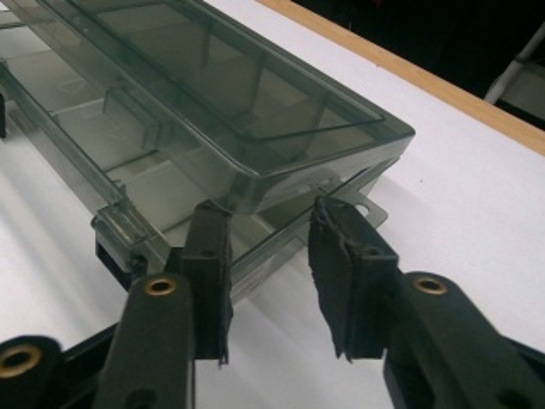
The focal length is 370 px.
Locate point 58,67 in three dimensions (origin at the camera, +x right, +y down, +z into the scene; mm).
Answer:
(-109, -70, 178)

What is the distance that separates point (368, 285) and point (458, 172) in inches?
8.38

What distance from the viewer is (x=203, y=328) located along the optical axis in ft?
0.24

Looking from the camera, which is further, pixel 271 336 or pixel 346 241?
pixel 271 336

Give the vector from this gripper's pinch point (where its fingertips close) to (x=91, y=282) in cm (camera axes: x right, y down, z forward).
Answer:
(-7.1, 2.2, 2.8)

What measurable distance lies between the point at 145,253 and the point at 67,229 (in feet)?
0.21

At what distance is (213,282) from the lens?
73 millimetres

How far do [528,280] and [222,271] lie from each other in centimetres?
19.4

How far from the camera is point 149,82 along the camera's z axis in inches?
4.90

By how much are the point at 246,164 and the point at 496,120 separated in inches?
14.20

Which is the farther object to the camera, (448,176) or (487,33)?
(487,33)

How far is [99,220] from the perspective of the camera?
0.414ft

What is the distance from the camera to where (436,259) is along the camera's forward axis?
0.20m

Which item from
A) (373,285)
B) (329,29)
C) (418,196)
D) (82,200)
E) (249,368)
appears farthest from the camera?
(329,29)

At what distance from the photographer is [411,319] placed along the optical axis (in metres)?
0.07

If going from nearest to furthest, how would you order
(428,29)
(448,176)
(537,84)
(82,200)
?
(82,200) < (448,176) < (537,84) < (428,29)

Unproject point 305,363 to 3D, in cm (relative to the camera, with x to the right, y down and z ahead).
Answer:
(1.2, 6.1, 14.2)

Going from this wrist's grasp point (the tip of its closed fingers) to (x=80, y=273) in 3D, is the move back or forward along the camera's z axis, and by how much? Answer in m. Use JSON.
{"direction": "forward", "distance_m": 0.029}

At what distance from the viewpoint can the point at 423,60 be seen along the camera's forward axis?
4.958 ft

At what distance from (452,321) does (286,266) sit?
0.362 ft

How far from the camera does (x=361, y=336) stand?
0.08m

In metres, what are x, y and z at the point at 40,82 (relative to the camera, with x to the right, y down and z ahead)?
(-0.114, -0.060, 0.171)

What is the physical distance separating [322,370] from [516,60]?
1549 millimetres

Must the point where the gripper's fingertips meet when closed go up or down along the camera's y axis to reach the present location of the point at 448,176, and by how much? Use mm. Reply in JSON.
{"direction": "up", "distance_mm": 27}

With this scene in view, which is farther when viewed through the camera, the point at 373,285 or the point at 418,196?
the point at 418,196

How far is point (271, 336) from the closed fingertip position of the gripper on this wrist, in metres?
0.05

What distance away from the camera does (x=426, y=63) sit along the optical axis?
4.910 ft
